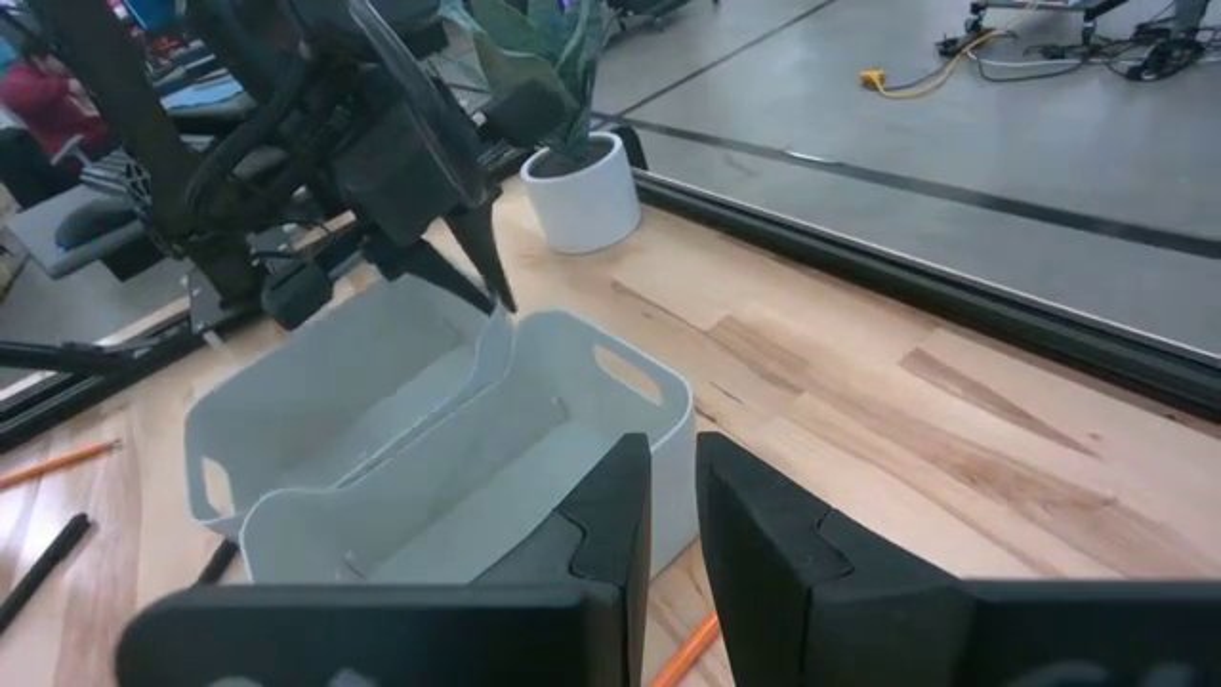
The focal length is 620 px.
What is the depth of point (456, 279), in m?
0.344
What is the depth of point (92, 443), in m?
0.562
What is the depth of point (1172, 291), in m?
1.499
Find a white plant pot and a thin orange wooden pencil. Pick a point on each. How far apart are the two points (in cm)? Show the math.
White plant pot: at (586, 203), depth: about 54.8 cm
Thin orange wooden pencil: at (689, 655), depth: about 26.8 cm
Offset across the image: about 26.7 cm
Depth offset = 54.8 - 26.8 = 28.0 cm
Straight-line distance = sqrt(offset across the image^2 + depth offset^2) = sqrt(26.7^2 + 28.0^2) = 38.7 cm
